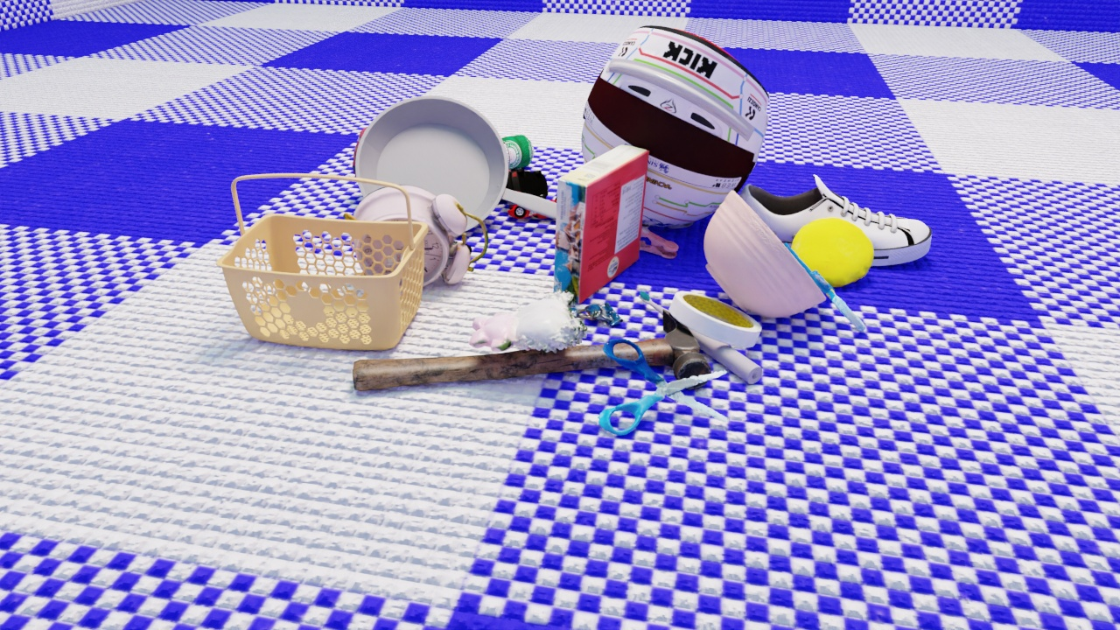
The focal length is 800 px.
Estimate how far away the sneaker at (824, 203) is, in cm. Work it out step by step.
Edges: (739, 192), (930, 245)
Physical size parallel to the image plane ≈ 24.9 cm
Size in pixels = √((930 − 739)² + (245 − 192)²) = 198 px
Depth = focal length × physical size ÷ size in pixels = 800 × 24.9 ÷ 198 = 100.6 cm
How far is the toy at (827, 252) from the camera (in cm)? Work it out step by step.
Edges: (803, 225), (865, 275)
Physical size parallel to the image plane ≈ 9.4 cm
Size in pixels = √((865 − 803)² + (275 − 225)²) = 80 px
Depth = focal length × physical size ÷ size in pixels = 800 × 9.4 ÷ 80 = 94.0 cm
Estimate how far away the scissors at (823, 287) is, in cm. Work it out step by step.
Edges: (786, 244), (865, 332)
Physical size parallel to the image plane ≈ 12.8 cm
Size in pixels = √((865 − 786)² + (332 − 244)²) = 118 px
Depth = focal length × physical size ÷ size in pixels = 800 × 12.8 ÷ 118 = 86.8 cm
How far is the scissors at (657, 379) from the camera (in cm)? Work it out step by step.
Edges: (599, 420), (727, 420)
Physical size parallel to the image plane ≈ 11.5 cm
Size in pixels = 727 − 599 = 128 px
Depth = focal length × physical size ÷ size in pixels = 800 × 11.5 ÷ 128 = 71.9 cm
